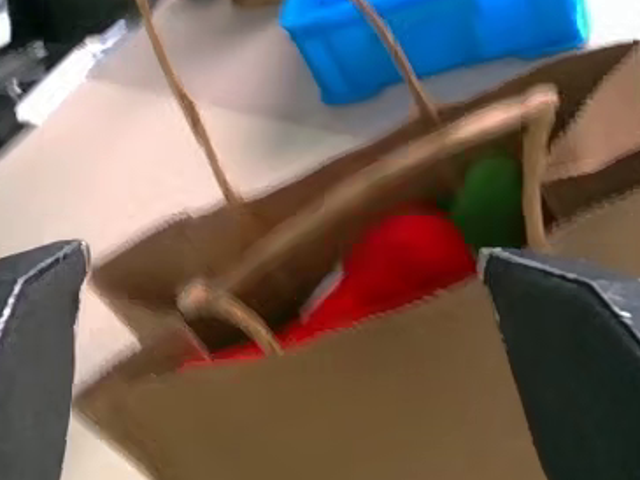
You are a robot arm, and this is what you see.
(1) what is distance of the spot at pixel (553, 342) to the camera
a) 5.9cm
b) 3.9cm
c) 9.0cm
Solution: c
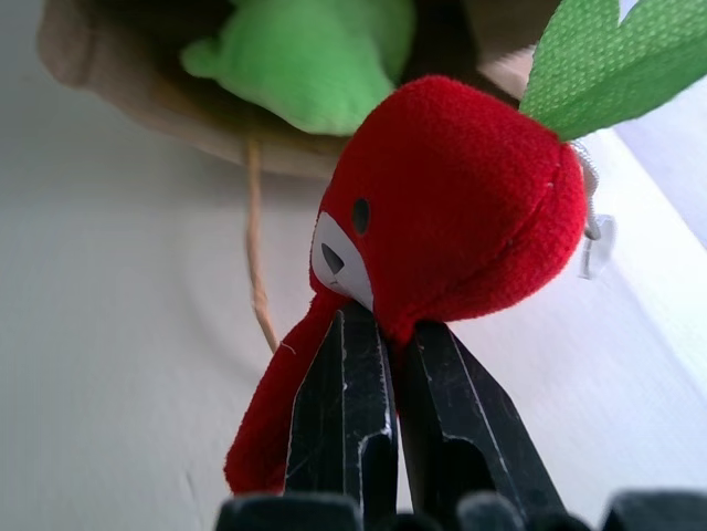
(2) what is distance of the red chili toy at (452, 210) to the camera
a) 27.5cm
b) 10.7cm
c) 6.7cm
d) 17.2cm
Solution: c
